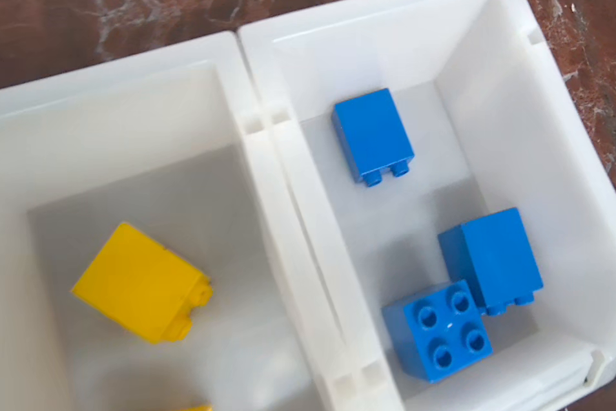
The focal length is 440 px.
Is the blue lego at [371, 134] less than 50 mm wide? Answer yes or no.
Yes.
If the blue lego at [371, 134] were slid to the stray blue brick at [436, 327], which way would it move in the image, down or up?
down
